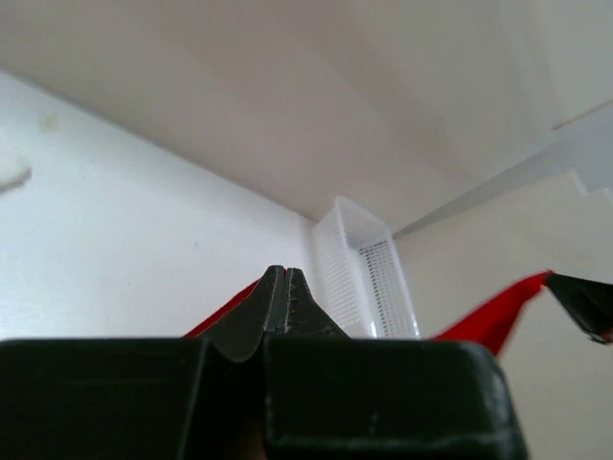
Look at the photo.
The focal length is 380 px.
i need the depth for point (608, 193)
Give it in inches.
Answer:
31.1 inches
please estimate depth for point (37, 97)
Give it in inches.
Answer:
19.8 inches
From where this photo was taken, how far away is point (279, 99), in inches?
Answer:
24.0 inches
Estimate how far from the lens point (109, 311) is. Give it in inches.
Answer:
18.2 inches
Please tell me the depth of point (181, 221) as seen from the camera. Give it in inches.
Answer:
24.0 inches
